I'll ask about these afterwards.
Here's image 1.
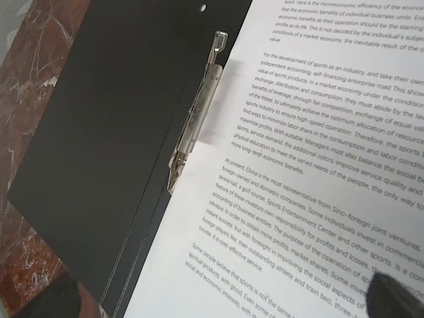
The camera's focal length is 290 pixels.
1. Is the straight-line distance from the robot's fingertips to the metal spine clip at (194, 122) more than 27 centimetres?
Nope.
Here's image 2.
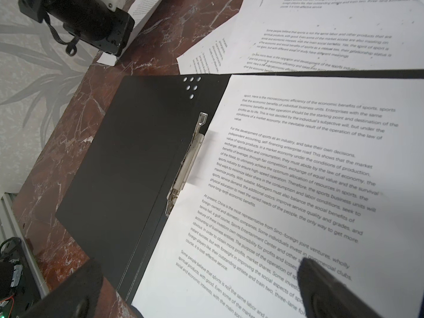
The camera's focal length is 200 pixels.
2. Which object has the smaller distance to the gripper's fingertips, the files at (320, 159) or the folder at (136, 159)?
files
